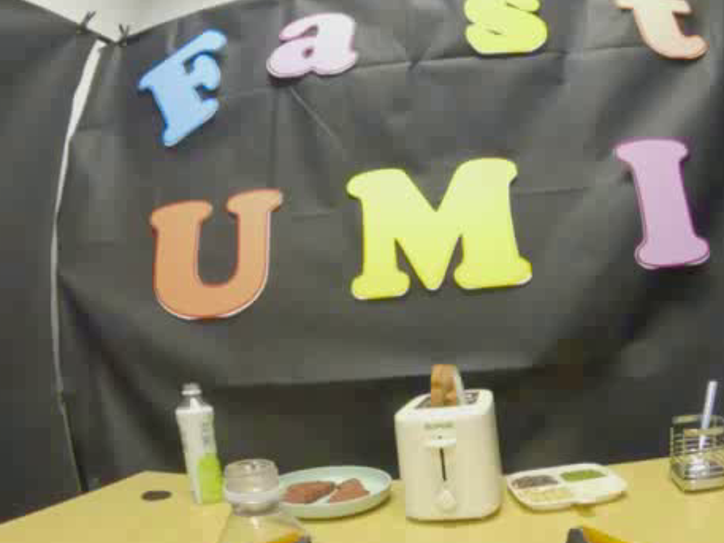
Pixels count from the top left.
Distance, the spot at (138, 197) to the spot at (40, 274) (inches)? Around 12.6 inches, point to point.
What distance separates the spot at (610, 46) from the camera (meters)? 0.948 meters.
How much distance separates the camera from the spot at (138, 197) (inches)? 44.5 inches from the camera.
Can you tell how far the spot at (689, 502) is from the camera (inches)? Roughly 18.0 inches from the viewpoint.
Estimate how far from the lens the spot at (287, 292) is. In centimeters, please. Depth: 99.5 centimeters.
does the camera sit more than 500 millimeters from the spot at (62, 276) Yes.
